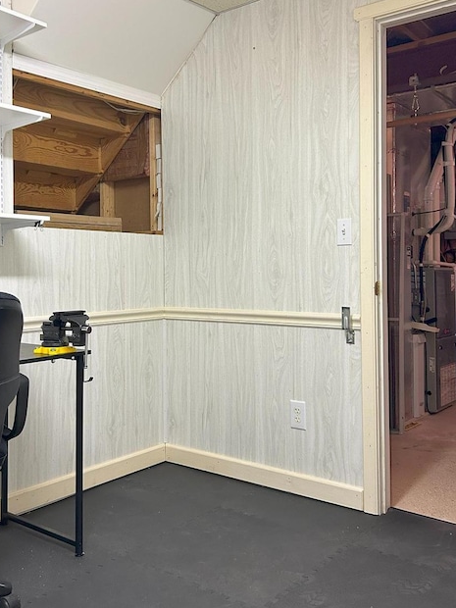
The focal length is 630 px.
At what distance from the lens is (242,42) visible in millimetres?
3286

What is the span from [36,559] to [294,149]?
7.03 feet

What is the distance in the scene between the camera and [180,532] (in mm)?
2749

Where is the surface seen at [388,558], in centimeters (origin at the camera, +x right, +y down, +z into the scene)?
(61, 97, 253)

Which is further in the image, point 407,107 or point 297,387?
point 407,107

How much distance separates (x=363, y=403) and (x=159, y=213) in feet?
5.22

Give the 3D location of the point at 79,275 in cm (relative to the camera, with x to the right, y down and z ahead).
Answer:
(-75, -15, 318)

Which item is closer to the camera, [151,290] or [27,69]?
[27,69]

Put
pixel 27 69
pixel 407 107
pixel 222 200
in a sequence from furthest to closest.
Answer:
pixel 407 107
pixel 222 200
pixel 27 69

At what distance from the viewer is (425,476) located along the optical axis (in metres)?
3.54

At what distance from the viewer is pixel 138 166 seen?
3.67 metres

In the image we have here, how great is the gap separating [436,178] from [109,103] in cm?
322

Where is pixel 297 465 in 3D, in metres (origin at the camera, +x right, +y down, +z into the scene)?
(0.34, 0.79, 3.21)

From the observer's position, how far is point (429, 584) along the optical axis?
2319 millimetres

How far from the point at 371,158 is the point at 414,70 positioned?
2.09 meters

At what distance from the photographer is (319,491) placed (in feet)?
10.2

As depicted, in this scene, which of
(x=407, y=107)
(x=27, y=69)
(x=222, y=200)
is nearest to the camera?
(x=27, y=69)

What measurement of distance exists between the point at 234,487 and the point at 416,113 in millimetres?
3192

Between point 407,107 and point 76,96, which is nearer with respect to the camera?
point 76,96

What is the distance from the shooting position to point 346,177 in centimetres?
296

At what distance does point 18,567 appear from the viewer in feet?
7.91

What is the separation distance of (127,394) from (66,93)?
163 cm

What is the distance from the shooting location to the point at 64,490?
3137mm
